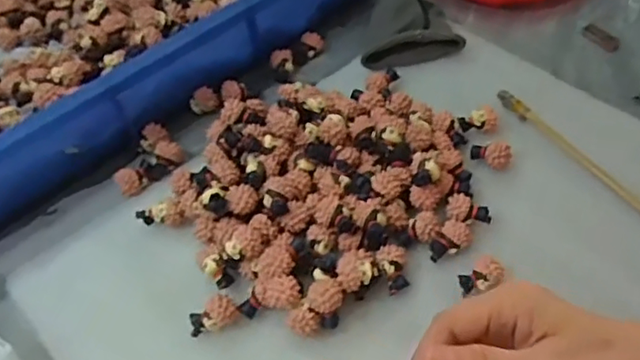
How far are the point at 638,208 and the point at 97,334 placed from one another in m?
0.37

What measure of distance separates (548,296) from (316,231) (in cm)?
16.8

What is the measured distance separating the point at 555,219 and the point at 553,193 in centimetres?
2.2

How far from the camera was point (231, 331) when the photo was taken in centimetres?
38.8

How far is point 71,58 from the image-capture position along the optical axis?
541mm

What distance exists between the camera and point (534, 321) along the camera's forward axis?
0.27m

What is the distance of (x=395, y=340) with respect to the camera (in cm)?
36.9

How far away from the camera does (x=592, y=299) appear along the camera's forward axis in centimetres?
36.7

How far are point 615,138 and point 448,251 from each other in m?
0.17

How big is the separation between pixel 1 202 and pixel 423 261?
0.30 meters

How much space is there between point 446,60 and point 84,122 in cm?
28.9

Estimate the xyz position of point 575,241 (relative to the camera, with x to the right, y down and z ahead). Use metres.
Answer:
(0.176, 0.043, 0.393)

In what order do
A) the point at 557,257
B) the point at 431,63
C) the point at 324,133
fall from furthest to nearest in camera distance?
the point at 431,63
the point at 324,133
the point at 557,257

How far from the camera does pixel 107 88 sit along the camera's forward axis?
0.45m

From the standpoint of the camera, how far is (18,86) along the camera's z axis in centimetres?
53.9

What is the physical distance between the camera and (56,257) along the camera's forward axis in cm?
44.4

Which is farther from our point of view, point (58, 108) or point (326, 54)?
point (326, 54)

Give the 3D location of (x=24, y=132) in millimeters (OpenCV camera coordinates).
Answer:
(-203, -34, 444)

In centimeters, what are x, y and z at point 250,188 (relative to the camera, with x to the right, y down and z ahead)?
(-4.5, 0.5, 40.9)

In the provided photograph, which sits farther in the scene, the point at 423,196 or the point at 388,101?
the point at 388,101

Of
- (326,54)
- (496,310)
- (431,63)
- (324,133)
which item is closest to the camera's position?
(496,310)

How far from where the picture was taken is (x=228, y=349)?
1.251ft

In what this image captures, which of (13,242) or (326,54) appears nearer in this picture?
(13,242)
